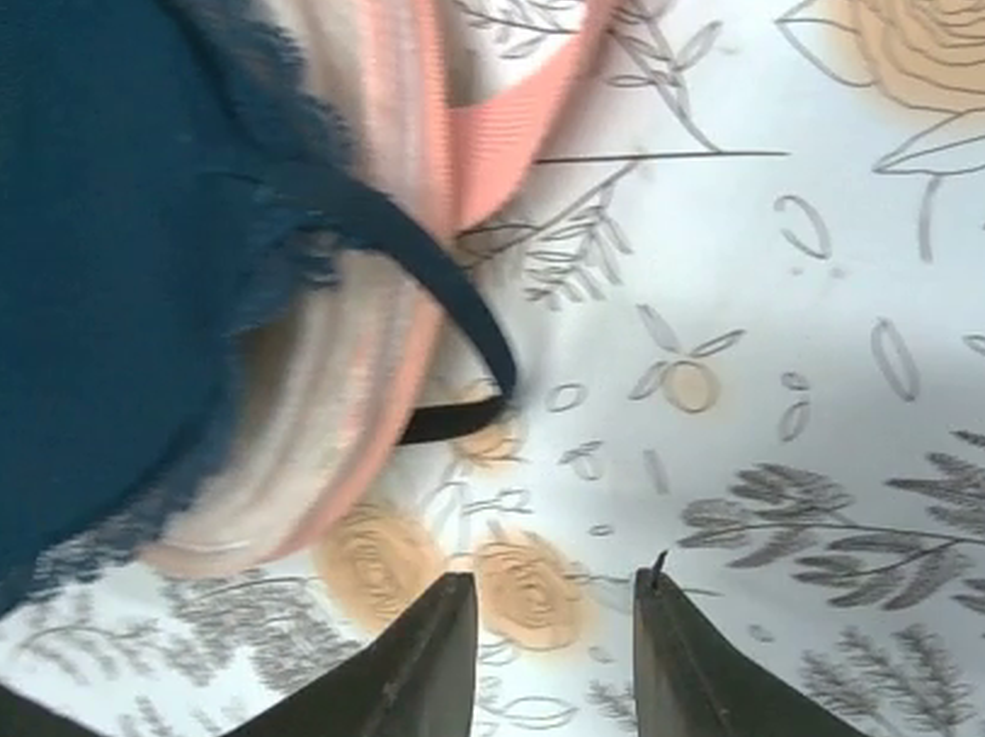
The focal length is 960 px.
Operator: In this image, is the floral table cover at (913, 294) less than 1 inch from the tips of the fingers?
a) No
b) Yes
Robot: a) No
